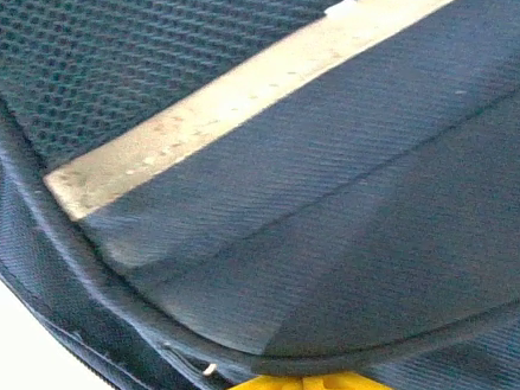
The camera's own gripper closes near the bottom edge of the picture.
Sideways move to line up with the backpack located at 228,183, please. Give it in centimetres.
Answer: 1.2 to the left
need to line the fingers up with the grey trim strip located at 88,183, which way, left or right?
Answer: left
